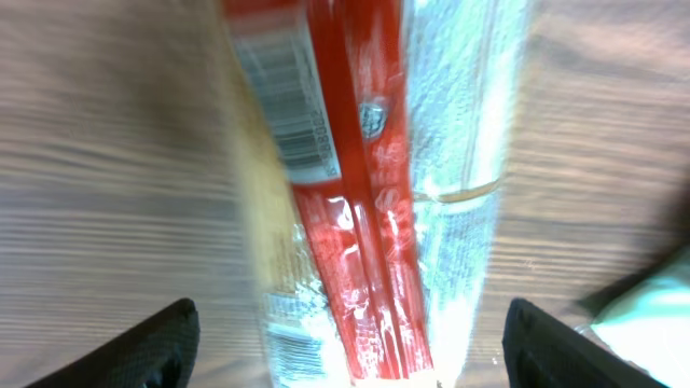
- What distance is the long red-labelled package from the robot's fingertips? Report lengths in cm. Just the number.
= 6.8
